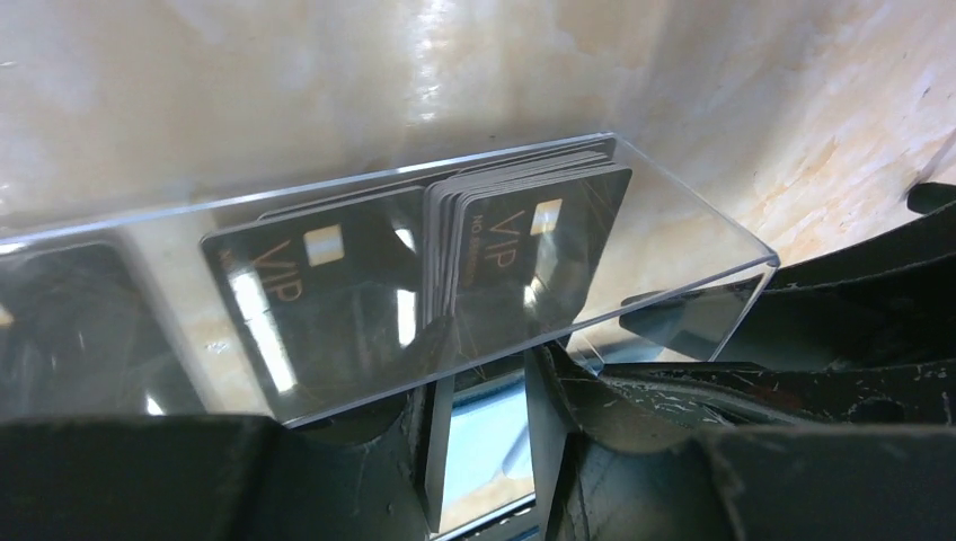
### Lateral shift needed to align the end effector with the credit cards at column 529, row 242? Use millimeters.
13 right

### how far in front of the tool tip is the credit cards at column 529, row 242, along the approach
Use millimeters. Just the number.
24

